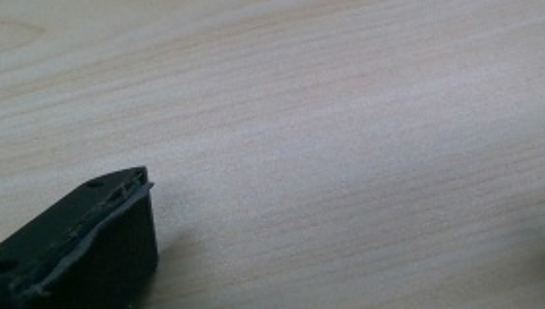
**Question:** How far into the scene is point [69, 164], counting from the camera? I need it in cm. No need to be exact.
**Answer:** 12

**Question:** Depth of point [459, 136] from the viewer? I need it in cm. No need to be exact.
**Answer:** 11

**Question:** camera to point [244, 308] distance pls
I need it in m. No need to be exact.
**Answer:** 0.10

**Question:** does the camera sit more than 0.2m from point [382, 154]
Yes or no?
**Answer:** No

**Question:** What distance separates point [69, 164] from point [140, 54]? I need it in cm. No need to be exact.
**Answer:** 4

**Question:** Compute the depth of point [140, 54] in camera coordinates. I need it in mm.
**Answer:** 134

